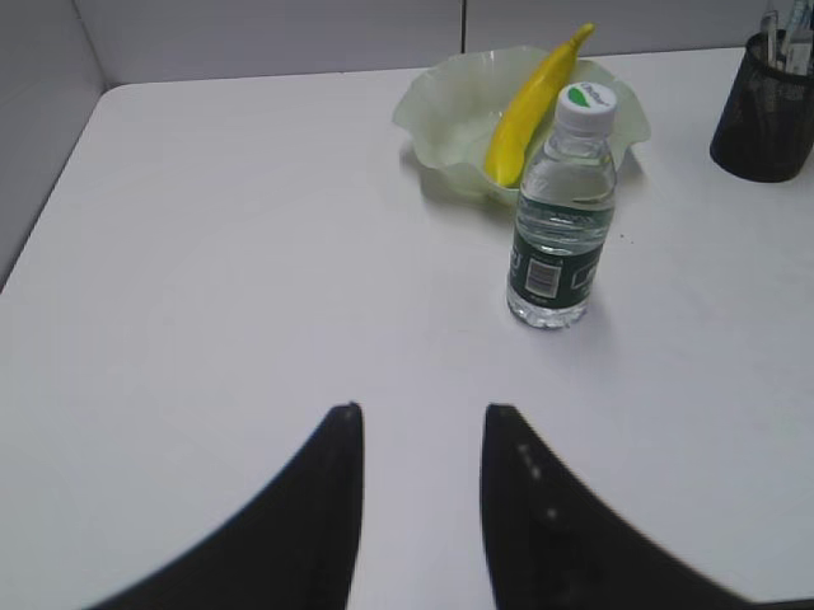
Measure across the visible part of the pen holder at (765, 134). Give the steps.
True span ~ 9.6 cm
Opposite edges: (749, 180), (787, 73)
Apparent span = sqrt((787 - 749)**2 + (180 - 73)**2) = 114 px
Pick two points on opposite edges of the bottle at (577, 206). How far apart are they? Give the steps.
True span ~ 5.6 cm
Opposite edges: (520, 198), (612, 212)
Apparent span = sqrt((612 - 520)**2 + (212 - 198)**2) = 93 px
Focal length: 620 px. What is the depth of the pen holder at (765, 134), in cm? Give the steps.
Depth = focal length * true span / apparent span = 620 * 9.6 / 114 = 52.2 cm
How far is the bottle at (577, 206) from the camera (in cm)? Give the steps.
Depth = focal length * true span / apparent span = 620 * 5.6 / 93 = 37.3 cm
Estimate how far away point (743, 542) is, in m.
0.35
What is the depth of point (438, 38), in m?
0.68
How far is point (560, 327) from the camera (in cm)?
44.6
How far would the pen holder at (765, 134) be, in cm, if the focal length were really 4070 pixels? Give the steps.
Depth = focal length * true span / apparent span = 4070 * 9.6 / 114 = 342.7 cm
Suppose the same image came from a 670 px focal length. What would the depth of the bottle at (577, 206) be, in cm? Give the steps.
Depth = focal length * true span / apparent span = 670 * 5.6 / 93 = 40.3 cm
